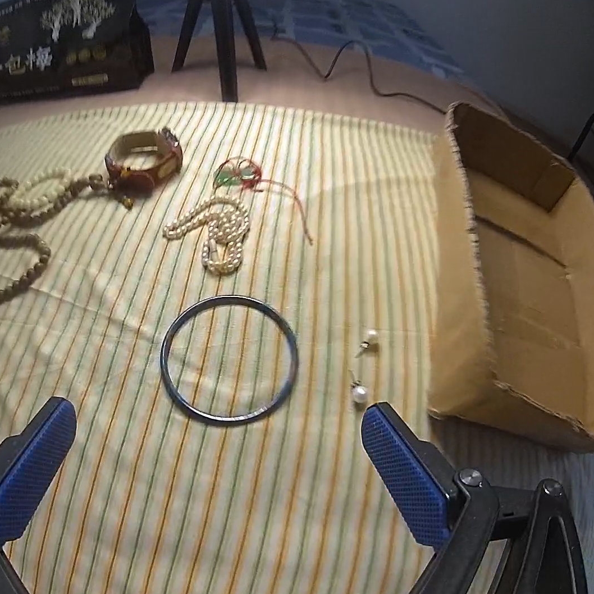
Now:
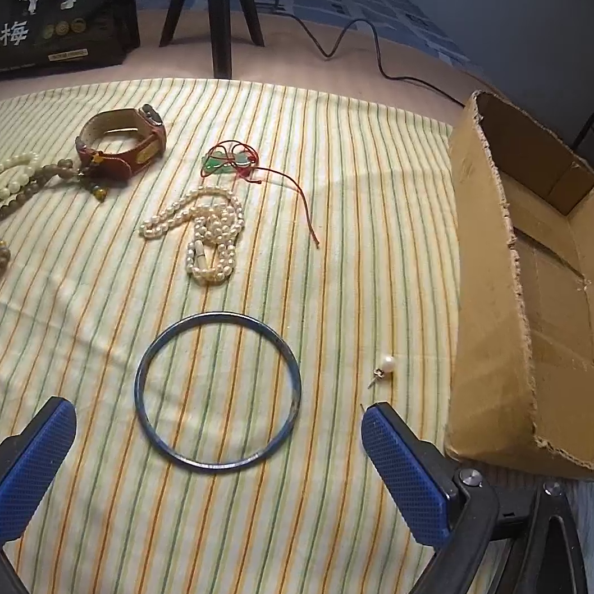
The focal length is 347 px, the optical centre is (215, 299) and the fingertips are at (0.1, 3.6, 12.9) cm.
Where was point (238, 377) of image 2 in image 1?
[246, 347]
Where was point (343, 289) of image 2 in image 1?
[334, 277]
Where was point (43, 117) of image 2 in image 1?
[71, 136]
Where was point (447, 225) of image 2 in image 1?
[427, 223]
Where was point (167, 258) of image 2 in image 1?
[186, 254]
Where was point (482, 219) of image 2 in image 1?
[452, 213]
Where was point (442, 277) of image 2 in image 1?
[423, 266]
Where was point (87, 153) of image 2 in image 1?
[115, 169]
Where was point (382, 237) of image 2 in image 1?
[368, 235]
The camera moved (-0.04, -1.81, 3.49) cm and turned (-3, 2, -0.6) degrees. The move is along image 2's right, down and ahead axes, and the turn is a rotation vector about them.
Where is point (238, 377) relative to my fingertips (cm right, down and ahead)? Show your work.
Match in image 1: (246, 347)
Lens distortion: small
With the camera's turn undone = (246, 347) rotated by (3, -2, 0.6) degrees = (233, 329)
Shift in y = 329 - 377 = -48 px
Pixels from centre = 329 - 299 = 30 px
Depth = (focal length × move down - pixels from centre × move ahead) / shift = (347 × (-1.81) - 30 × 3.49) / (-48) = (-628.07 - 104.7) / (-48) = -732.77 / (-48) = 15.3 cm
Right of the camera = (x - centre x) × depth / focal length = (238 - 215) × 15.3 / 347 = 1.0 cm
Down from the camera = (y - centre y) × depth / focal length = (377 - 299) × 15.3 / 347 = 3.4 cm
From the fingertips = (right, down, depth) - fingertips = (1.0, 3.4, 15.3) - (0.1, 3.6, 12.9) = (0.9, -0.2, 2.4) cm
Would closing now pinch that exact spot? no
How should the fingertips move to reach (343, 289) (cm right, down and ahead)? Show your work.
Match in image 1: (334, 277)
Lens distortion: small
With the camera's turn undone = (334, 277) rotated by (3, -2, 0.6) degrees = (321, 260)
Shift in y = 260 - 289 = -29 px
Pixels from centre = 260 - 299 = -39 px
Depth = (focal length × move down - pixels from centre × move ahead) / shift = (347 × (-1.81) - (-39) × 3.49) / (-29) = (-628.07 - (-136.11)) / (-29) = -491.96 / (-29) = 17.0 cm
Right of the camera ≈ 6.6 cm
Down from the camera ≈ -0.5 cm
From the fingertips = (right, down, depth) - fingertips = (6.6, -0.5, 17.0) - (0.1, 3.6, 12.9) = (6.5, -4.1, 4.1) cm
Would closing now pinch that exact spot? no
